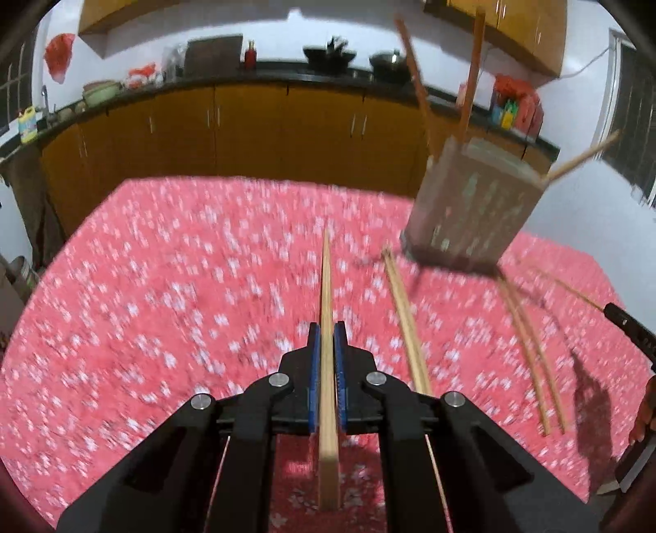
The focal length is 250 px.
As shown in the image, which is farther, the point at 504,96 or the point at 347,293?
the point at 504,96

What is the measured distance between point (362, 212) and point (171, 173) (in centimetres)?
143.1

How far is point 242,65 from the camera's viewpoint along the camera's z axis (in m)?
1.237

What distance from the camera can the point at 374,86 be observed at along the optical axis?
1.018 m

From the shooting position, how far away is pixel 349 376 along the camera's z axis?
0.077 meters

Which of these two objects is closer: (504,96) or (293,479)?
(293,479)

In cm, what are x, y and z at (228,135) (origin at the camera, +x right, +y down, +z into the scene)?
(-52.9, -69.5, 114.7)

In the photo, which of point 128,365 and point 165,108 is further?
point 165,108

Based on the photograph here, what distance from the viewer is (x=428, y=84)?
140.9cm

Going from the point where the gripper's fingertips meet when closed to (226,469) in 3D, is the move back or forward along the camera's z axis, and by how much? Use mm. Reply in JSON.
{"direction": "back", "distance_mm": 92}

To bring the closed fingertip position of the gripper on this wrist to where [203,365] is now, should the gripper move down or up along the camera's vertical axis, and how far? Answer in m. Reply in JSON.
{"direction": "down", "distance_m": 0.039}

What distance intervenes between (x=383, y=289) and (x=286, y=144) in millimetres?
1214

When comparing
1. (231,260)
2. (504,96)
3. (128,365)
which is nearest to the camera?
(128,365)

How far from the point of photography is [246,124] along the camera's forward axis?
3.668 ft

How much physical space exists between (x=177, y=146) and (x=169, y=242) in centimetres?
129.4

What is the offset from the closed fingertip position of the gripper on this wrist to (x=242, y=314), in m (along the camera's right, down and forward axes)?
(-0.071, 0.006, 0.070)

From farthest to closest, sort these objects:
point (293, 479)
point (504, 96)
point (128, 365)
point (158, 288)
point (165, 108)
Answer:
point (504, 96) → point (165, 108) → point (158, 288) → point (128, 365) → point (293, 479)

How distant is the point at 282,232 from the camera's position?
28.5 centimetres

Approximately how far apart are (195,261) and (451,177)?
0.261 meters

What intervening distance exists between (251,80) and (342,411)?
135.6cm

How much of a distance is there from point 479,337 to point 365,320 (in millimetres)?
121

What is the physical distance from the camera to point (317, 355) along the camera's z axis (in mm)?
90

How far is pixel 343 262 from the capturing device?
0.264m

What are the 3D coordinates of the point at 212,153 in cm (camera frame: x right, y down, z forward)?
(-63.9, -63.0, 120.6)

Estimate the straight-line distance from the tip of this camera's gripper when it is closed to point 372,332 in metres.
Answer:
0.089

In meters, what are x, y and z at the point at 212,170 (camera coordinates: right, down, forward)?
(-0.662, -0.553, 1.280)

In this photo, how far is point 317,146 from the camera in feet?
4.094
